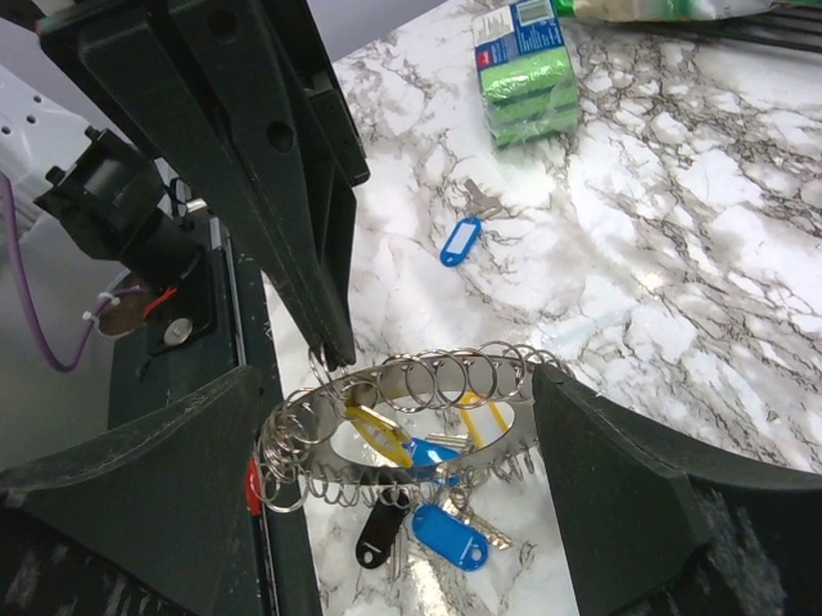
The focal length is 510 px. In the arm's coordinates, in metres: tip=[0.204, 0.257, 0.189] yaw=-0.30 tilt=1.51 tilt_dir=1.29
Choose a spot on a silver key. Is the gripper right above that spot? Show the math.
Silver key: at (457, 507)
Going straight down, the gripper lands at: (501, 522)
Offset right in the image: about -0.025 m
Offset up in the image: about 0.011 m
Image right, in the arm's axes = (cos(yaw), sin(yaw)) = (cos(-0.30), sin(-0.30)) = (0.955, -0.296)
Image up, in the arm's axes = (-sin(yaw), cos(yaw)) = (0.296, 0.955)
Move = offset right * image right + offset up * image up = -0.025 * (0.955, -0.296) + 0.011 * (0.296, 0.955) = (-0.021, 0.018) m
Target = tip + move = (0.204, 0.257) + (-0.021, 0.018) = (0.183, 0.275) m
Length of the move = sqrt((-0.021)^2 + 0.018^2) = 0.028 m
Lined up (within 0.02 m)? 0.028 >= 0.02, so no
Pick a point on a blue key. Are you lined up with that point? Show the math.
Blue key: at (438, 531)
Going straight down, the gripper lands at: (501, 522)
Offset right in the image: about -0.036 m
Offset up in the image: about -0.004 m
Image right, in the arm's axes = (cos(yaw), sin(yaw)) = (cos(-0.30), sin(-0.30)) = (0.955, -0.296)
Image up, in the arm's axes = (-sin(yaw), cos(yaw)) = (0.296, 0.955)
Move = offset right * image right + offset up * image up = -0.036 * (0.955, -0.296) + (-0.004) * (0.296, 0.955) = (-0.036, 0.007) m
Target = tip + move = (0.204, 0.257) + (-0.036, 0.007) = (0.168, 0.264) m
Length of the move = sqrt((-0.036)^2 + 0.007^2) = 0.037 m
Lined up (within 0.02 m)? 0.037 >= 0.02, so no
